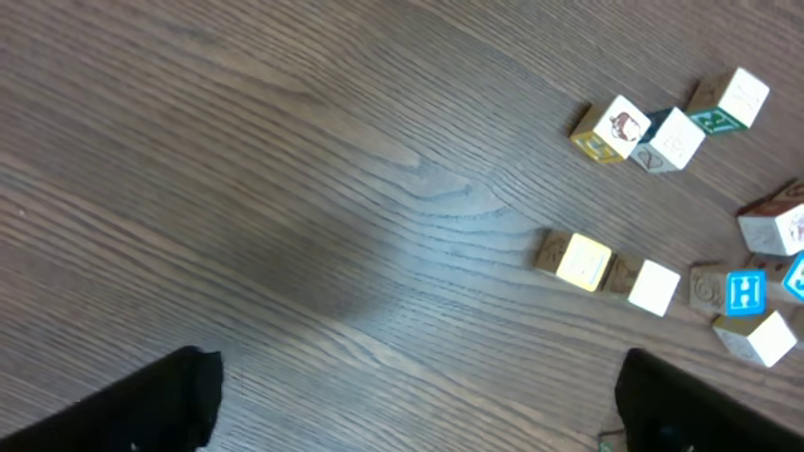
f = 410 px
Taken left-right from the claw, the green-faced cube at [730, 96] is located 22.1 centimetres right.
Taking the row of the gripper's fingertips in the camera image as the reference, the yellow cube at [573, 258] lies above it.
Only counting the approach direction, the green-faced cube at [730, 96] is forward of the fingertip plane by 21.3 centimetres.
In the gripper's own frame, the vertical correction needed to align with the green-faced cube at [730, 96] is 3.2 centimetres up.
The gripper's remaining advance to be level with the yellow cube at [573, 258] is 15.4 centimetres.
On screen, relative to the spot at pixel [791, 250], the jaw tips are lower.
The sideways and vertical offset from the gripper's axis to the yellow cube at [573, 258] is 10.9 centimetres right and 6.0 centimetres down.
